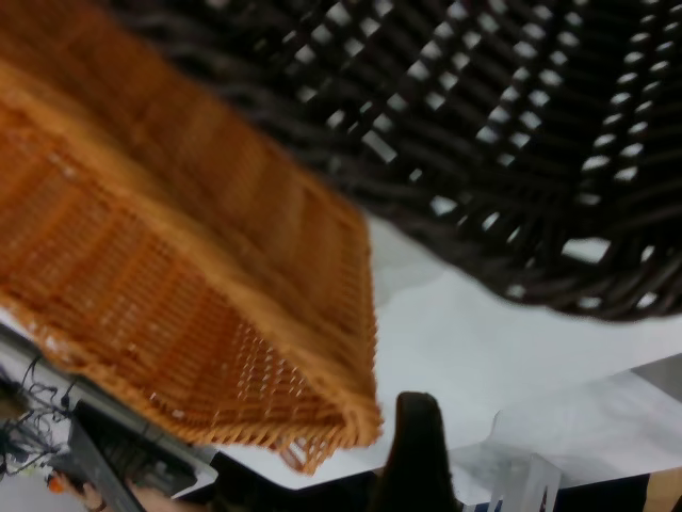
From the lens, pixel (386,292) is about 38.4 centimetres away.
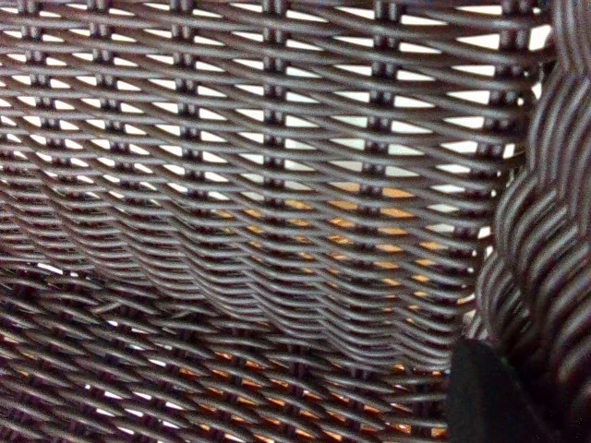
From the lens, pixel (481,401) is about 9.7 centimetres away.
